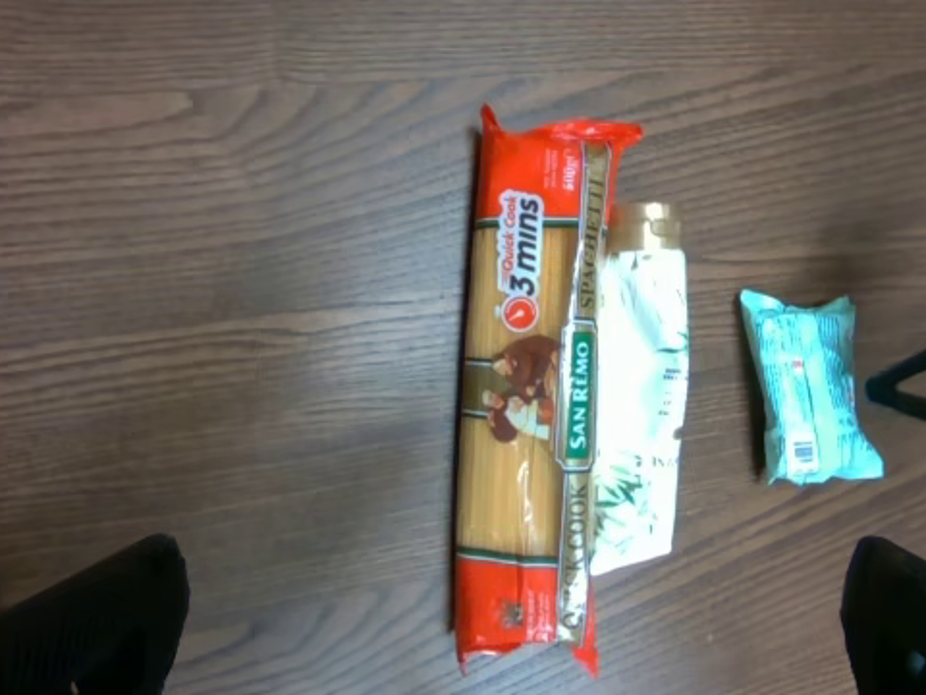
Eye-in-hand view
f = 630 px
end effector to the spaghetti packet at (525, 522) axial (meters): 0.190
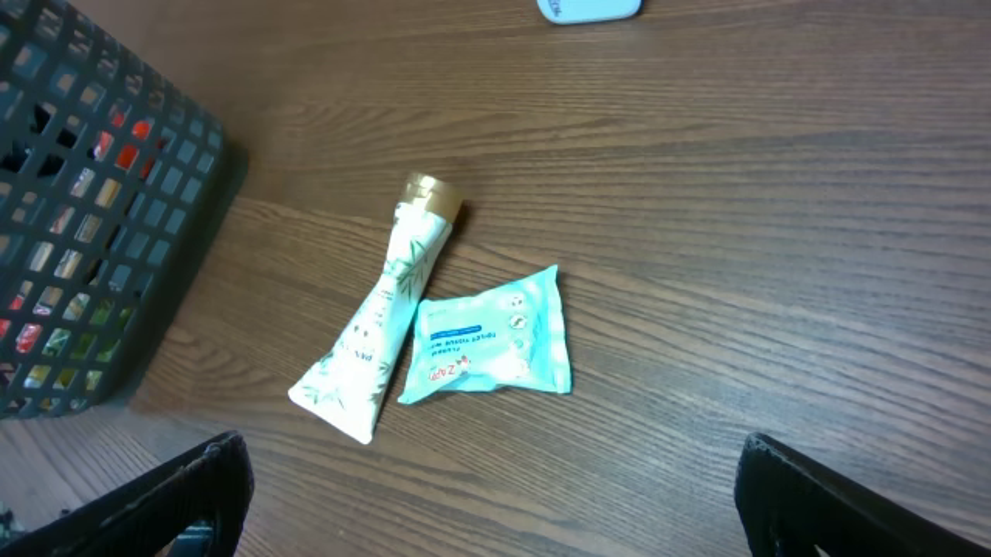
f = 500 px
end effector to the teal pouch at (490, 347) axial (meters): 0.220
